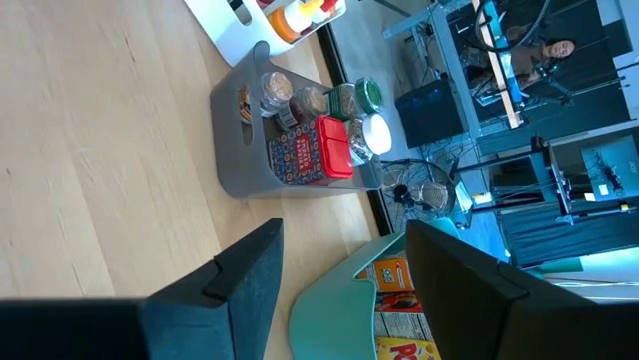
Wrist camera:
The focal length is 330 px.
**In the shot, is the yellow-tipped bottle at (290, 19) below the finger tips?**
No.

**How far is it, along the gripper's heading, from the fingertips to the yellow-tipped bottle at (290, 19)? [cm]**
27.1 centimetres.

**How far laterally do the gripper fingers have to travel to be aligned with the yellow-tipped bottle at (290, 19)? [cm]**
Left by 4.0 centimetres.

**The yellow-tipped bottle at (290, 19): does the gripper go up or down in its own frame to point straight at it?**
Up.

